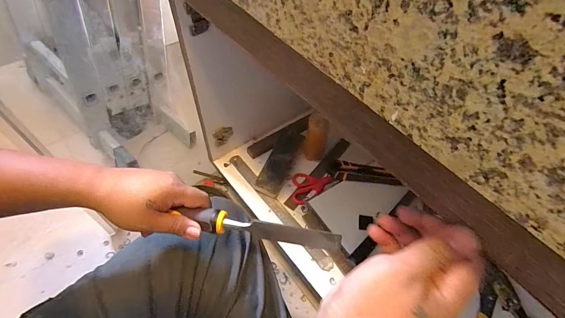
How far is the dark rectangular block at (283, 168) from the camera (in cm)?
74.3
